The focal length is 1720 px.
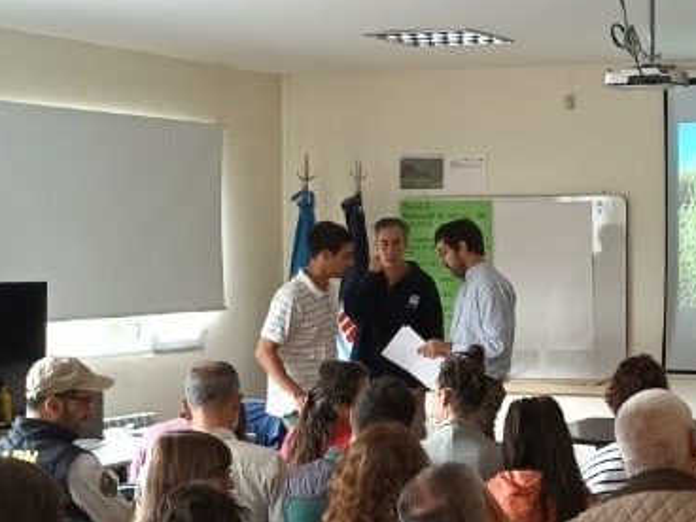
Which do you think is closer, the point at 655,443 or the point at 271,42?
the point at 655,443

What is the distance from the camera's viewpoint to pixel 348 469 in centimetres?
399

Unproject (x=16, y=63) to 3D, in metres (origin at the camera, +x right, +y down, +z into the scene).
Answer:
(-1.67, -0.99, 8.64)

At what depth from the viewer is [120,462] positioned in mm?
7244

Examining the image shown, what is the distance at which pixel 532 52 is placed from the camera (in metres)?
9.91

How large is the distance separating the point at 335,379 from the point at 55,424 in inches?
37.9

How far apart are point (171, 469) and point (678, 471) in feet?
3.80

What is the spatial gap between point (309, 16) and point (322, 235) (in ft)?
3.52

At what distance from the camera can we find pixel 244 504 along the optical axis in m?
5.07

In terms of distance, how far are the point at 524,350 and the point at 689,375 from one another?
100 cm

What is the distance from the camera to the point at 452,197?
1089 centimetres

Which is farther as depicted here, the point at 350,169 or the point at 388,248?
the point at 350,169

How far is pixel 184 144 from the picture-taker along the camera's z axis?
10.1 meters

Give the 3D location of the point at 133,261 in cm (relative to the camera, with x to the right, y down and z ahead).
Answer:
(-119, 1, 954)

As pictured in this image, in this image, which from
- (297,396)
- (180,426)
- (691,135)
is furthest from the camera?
(691,135)

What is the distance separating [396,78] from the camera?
36.2ft

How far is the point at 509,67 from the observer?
10.7m

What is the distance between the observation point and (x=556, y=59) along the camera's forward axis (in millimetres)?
10365

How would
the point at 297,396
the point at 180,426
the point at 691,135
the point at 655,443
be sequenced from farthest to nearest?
the point at 691,135 → the point at 297,396 → the point at 180,426 → the point at 655,443

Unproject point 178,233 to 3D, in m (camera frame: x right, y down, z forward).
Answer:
(-0.99, -0.16, 10.01)

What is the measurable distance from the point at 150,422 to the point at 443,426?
408 centimetres

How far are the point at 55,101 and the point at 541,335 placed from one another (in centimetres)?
345
